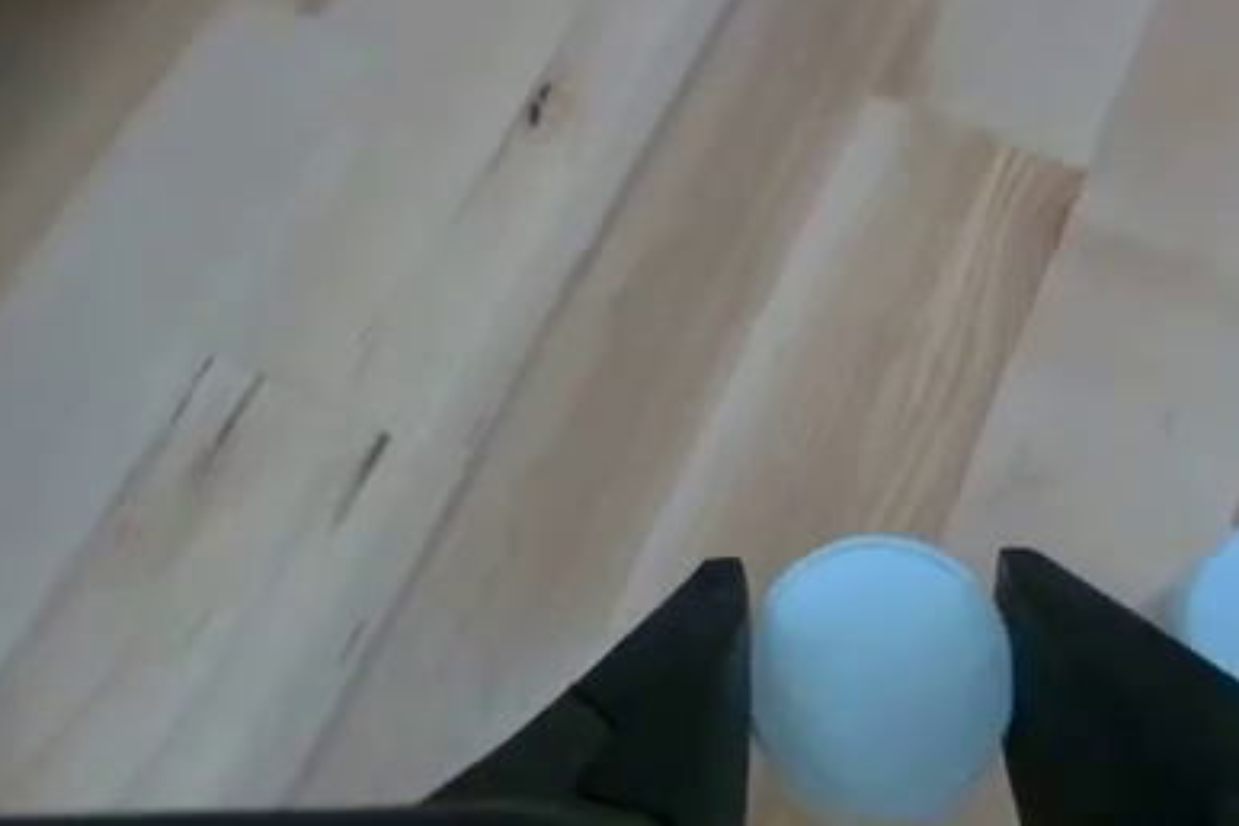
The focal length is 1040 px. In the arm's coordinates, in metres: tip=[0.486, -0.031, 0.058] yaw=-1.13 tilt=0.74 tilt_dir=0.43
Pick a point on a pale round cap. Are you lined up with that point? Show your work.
Pale round cap: pixel (875, 654)
Where the gripper would land if it went straight down: (861, 607)
Error right in the image ≈ 0.001 m
Error up in the image ≈ -0.007 m
Image right, in the arm's axes = (cos(yaw), sin(yaw)) = (cos(-1.13), sin(-1.13)) = (0.427, -0.904)
Image up, in the arm's axes = (-sin(yaw), cos(yaw)) = (0.904, 0.427)
Move = error right · image right + error up · image up = 0.001 · (0.427, -0.904) + (-0.007) · (0.904, 0.427) = (-0.006, -0.004) m
Goal = tip + move = (0.486, -0.031) + (-0.006, -0.004) = (0.480, -0.035) m
Length of the move = √((-0.006)² + (-0.004)²) = 0.007 m
Lined up (within 0.02 m)? 0.007 < 0.02, so yes
